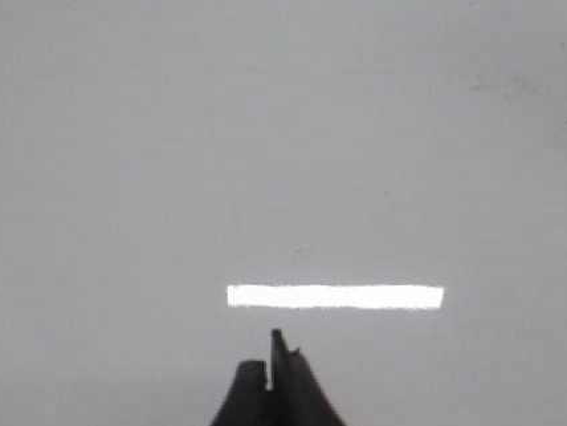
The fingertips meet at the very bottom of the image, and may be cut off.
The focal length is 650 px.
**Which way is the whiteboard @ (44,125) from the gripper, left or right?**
Left, that's it.

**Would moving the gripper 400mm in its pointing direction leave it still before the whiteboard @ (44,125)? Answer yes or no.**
no

